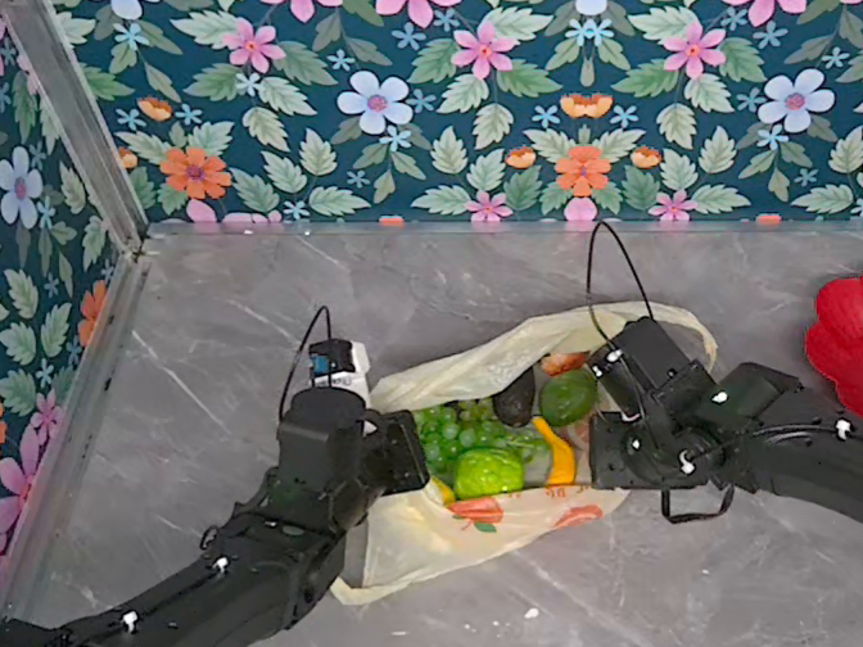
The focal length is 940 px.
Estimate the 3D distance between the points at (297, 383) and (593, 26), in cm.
52.5
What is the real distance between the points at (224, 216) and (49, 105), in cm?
25.5
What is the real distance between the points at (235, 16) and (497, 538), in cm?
62.8
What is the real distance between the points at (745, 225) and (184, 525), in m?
0.788
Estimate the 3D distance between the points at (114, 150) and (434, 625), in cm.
71.3
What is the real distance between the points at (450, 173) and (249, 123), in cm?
25.0
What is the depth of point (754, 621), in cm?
90.2
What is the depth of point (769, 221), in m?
1.267
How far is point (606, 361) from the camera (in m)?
0.717
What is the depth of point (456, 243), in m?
1.222
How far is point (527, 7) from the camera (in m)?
1.028
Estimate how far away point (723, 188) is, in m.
1.220
